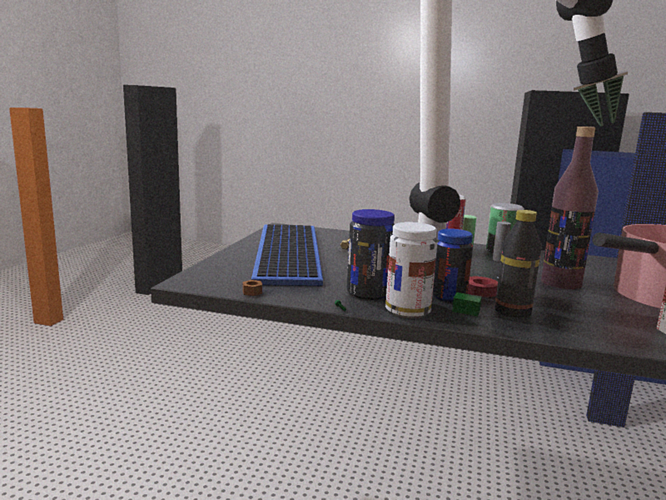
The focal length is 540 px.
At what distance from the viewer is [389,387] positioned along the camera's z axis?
2452 mm

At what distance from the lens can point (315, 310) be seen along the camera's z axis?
87.6 cm

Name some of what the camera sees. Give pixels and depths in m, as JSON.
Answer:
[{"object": "bottle", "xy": [519, 267], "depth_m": 0.861}, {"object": "nut", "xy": [252, 287], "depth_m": 0.924}, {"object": "jar", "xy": [369, 253], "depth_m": 0.906}]

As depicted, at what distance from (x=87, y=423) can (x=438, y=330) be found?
1766mm

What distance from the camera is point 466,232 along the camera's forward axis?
3.061 feet

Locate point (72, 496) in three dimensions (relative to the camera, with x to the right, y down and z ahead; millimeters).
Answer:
(-827, 779, 1712)

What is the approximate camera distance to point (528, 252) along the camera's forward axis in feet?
2.796

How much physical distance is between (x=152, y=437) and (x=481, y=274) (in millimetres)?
1493

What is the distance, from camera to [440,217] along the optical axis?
100.9 cm

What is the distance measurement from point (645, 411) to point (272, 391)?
1622 mm

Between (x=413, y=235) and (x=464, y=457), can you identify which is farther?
(x=464, y=457)

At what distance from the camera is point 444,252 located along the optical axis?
3.012 ft

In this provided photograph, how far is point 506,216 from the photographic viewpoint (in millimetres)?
1229

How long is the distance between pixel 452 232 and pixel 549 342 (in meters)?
0.246

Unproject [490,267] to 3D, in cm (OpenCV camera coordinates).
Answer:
(33.5, 3.8, 114.9)

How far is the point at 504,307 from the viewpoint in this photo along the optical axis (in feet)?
2.914

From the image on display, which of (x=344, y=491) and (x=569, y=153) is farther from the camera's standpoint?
(x=569, y=153)

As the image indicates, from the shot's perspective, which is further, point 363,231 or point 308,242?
point 308,242
